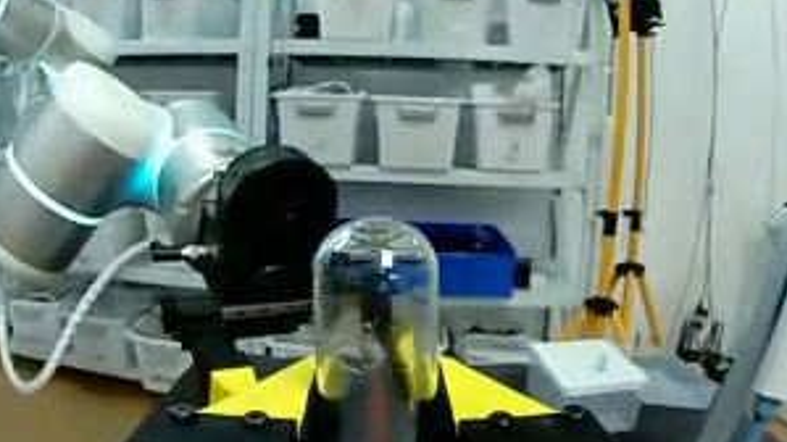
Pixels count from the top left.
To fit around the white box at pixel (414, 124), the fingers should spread 0.24m.
